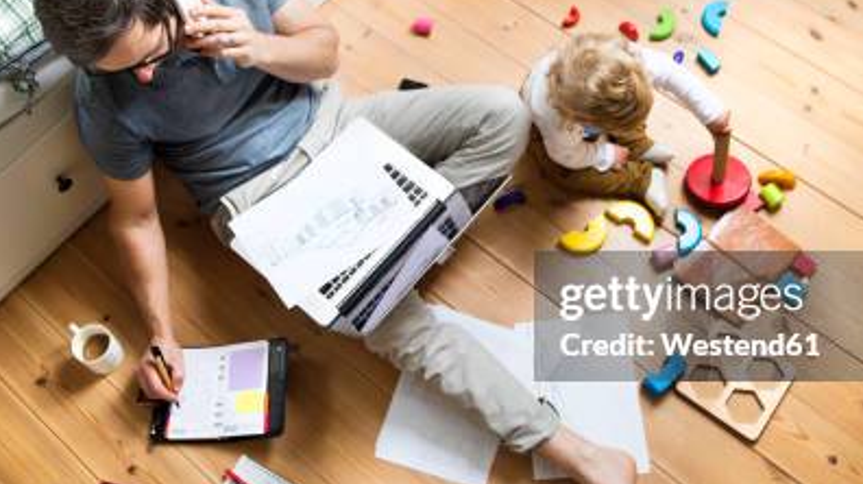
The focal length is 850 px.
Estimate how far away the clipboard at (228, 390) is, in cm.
147.8
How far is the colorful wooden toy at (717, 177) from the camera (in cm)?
160.9
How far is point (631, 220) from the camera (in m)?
1.609
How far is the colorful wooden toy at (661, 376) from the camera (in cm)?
145.9
